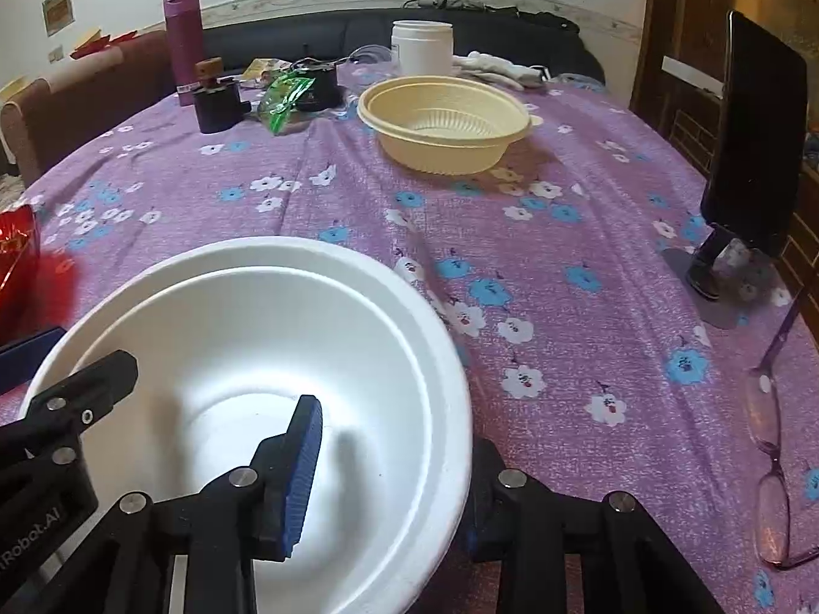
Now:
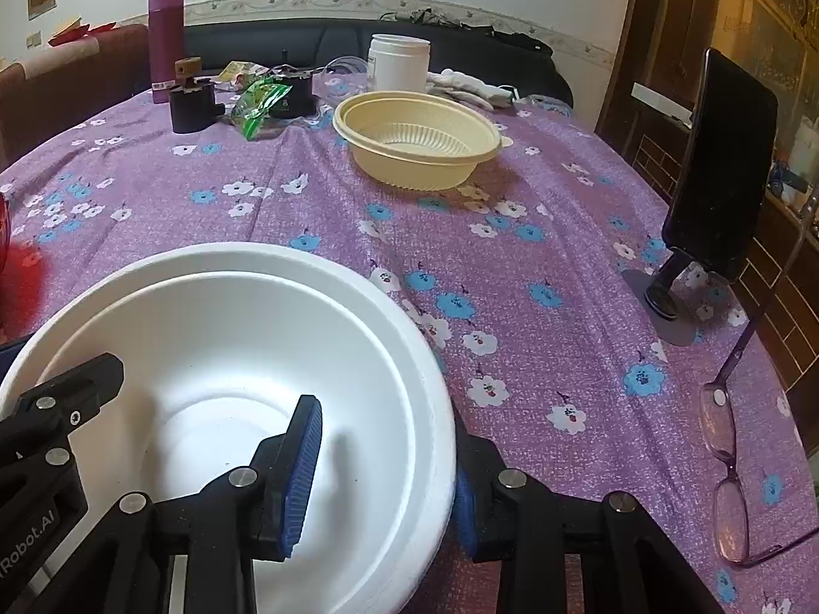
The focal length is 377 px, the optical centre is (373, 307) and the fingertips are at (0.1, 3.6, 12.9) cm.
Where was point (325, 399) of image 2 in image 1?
[338, 396]
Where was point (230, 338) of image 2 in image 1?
[255, 334]
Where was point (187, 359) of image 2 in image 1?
[211, 357]
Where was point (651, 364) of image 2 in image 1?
[694, 350]
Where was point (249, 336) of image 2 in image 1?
[274, 331]
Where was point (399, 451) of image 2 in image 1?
[415, 448]
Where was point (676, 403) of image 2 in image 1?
[720, 392]
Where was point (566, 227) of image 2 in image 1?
[603, 207]
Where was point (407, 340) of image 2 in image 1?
[426, 330]
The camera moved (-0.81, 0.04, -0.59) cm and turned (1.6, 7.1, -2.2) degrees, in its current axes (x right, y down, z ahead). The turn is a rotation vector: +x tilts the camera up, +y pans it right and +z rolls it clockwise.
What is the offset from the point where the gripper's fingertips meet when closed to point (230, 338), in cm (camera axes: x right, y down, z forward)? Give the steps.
Same point in image 1: (255, 334)
Lens distortion: too large to triangulate
Depth ≈ 14.8 cm
Right of the camera ≈ -5.9 cm
Down from the camera ≈ 1.3 cm
Offset = (right, down, depth) − fingertips = (-5.9, 1.3, 14.8) − (0.1, 3.6, 12.9) = (-6.0, -2.3, 1.9) cm
Between the fingers? no
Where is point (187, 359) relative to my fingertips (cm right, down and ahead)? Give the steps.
Same point in image 1: (211, 357)
Lens distortion: too large to triangulate
Depth ≈ 14.5 cm
Right of the camera ≈ -7.9 cm
Down from the camera ≈ 2.2 cm
Offset = (right, down, depth) − fingertips = (-7.9, 2.2, 14.5) − (0.1, 3.6, 12.9) = (-8.0, -1.4, 1.6) cm
Between the fingers? no
